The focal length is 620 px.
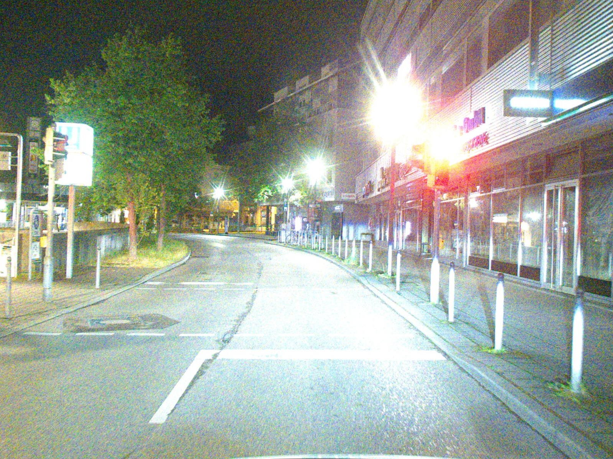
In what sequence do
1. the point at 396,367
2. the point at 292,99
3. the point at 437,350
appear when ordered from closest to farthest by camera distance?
the point at 396,367
the point at 437,350
the point at 292,99

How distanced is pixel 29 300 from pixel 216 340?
17.9 ft

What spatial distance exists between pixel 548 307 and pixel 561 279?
3042mm

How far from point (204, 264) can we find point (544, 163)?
12440 mm

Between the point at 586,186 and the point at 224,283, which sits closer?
the point at 586,186

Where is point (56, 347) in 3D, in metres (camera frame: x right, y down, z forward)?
(-3.10, 1.40, 7.76)

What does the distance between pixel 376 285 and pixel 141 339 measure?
323 inches

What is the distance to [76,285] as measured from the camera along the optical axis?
48.2 feet

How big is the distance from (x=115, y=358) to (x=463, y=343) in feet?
14.0

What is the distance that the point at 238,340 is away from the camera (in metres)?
8.13

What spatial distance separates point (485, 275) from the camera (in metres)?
18.3

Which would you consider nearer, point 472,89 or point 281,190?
point 472,89

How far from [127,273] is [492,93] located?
427 inches

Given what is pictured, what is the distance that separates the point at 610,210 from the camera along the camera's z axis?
12.2m

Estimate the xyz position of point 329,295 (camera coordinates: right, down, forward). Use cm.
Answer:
(50, 137, 1358)

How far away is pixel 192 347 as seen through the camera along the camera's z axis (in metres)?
7.67

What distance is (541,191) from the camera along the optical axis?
1619cm

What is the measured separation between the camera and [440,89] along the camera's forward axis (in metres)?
21.9

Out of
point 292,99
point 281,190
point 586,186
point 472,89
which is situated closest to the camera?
point 586,186

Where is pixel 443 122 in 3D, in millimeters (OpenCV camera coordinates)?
(4429, -3302, 19825)

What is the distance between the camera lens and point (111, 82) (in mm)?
19268

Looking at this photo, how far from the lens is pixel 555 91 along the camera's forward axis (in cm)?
1096

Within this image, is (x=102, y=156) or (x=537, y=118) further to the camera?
(x=102, y=156)
